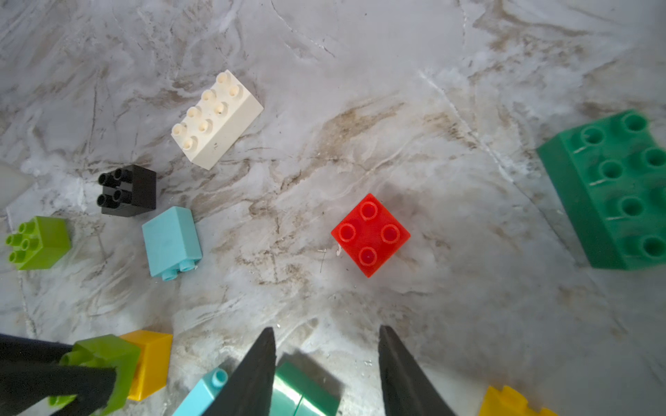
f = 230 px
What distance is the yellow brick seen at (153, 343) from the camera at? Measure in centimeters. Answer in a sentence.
The yellow brick seen at (153, 343) lies at roughly 15.7 cm from the camera.
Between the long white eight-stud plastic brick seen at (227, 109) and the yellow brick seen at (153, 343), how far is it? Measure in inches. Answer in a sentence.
The long white eight-stud plastic brick seen at (227, 109) lies at a distance from the yellow brick seen at (153, 343) of about 6.2 in.
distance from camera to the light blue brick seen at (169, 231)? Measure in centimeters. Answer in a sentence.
The light blue brick seen at (169, 231) appears at a camera distance of 16.7 cm.
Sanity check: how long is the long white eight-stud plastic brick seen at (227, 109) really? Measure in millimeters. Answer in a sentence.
In real life, the long white eight-stud plastic brick seen at (227, 109) is about 62 mm long.
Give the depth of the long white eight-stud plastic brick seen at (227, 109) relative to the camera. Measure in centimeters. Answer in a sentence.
The camera sees the long white eight-stud plastic brick seen at (227, 109) at a depth of 16.8 cm.
